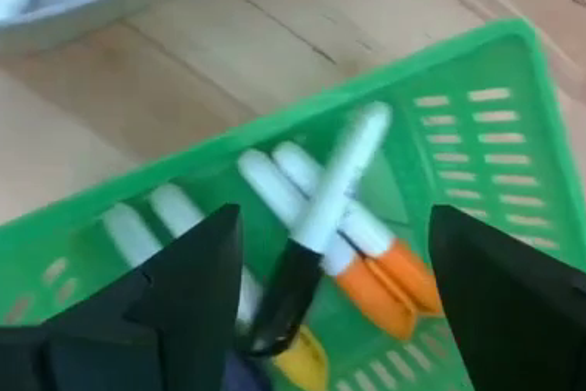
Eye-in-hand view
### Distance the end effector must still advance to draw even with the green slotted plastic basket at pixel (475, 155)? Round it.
Around 2 inches forward.

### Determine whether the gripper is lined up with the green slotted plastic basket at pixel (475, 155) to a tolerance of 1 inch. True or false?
false

